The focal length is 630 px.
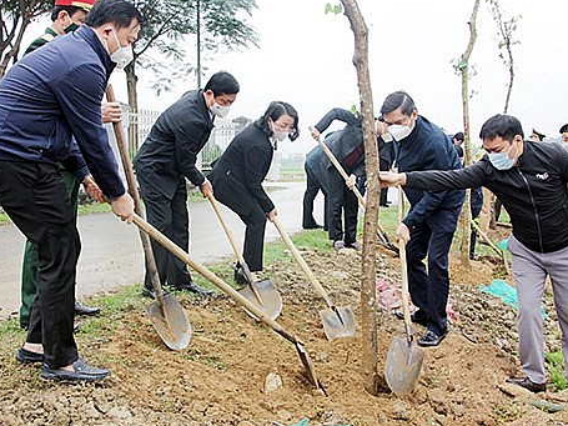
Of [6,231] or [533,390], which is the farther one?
[6,231]

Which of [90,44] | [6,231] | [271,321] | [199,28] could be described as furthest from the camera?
[199,28]

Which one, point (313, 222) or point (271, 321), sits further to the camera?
point (313, 222)

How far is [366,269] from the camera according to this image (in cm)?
350

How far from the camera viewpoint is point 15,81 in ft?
9.21

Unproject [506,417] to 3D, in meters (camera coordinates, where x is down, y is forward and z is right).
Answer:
(1.14, 3.52, 1.24)

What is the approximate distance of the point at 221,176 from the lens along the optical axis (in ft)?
17.6

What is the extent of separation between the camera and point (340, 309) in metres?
4.65

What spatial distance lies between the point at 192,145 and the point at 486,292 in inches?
145

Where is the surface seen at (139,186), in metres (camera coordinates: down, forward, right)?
(-0.20, 4.77, -1.11)

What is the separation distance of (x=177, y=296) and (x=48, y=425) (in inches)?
87.4

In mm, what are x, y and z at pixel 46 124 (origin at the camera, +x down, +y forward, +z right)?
(-404, 2829, -1082)

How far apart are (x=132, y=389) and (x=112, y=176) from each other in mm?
1028

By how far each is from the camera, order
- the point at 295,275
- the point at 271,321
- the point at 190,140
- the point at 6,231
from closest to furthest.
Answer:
the point at 271,321 → the point at 190,140 → the point at 295,275 → the point at 6,231

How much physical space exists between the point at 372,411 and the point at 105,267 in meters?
3.87

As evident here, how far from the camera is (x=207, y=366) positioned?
3.55 m

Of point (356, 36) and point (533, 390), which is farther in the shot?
point (533, 390)

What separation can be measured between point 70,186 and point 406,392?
2.24m

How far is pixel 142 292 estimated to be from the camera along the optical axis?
15.8 ft

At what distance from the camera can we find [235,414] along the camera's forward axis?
2.95 m

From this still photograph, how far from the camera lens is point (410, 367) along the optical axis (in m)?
3.55

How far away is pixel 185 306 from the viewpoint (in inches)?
180

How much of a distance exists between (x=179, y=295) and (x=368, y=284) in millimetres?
1850
